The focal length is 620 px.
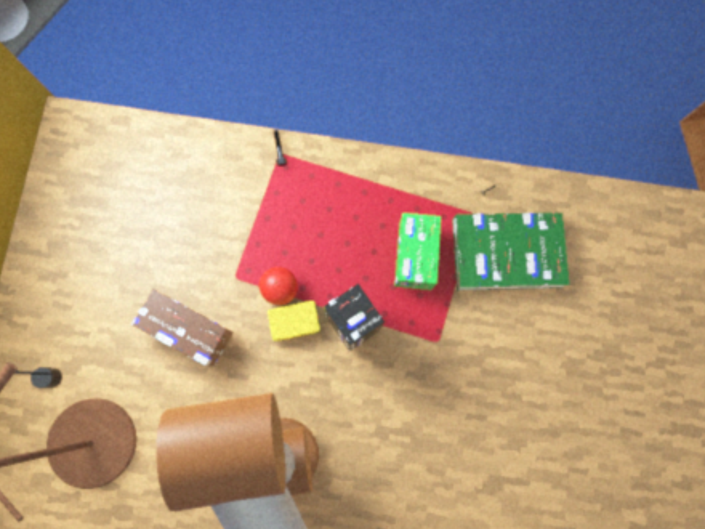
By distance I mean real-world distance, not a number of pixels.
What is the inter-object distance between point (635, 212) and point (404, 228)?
1.544 feet

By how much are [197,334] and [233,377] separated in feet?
0.377

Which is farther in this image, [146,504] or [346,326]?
[146,504]

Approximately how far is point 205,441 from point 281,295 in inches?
21.05

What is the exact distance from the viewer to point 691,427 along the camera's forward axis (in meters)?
1.127

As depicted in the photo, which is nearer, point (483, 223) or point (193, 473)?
point (193, 473)

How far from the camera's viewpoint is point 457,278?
1.172 metres

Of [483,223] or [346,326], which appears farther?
[483,223]

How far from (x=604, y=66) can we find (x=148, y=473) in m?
1.786

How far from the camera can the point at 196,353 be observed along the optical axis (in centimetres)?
107.2

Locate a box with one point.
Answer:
(183,329)

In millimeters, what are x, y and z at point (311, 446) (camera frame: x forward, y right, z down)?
(1082, -70, 314)

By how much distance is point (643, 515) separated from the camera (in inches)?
43.20

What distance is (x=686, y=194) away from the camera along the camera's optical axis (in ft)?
3.981

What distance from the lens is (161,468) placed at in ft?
1.891

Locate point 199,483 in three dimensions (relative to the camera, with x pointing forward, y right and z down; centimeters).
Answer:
(57.9, -14.1, 20.1)

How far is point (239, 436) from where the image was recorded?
584 mm

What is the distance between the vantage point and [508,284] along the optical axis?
113.8cm
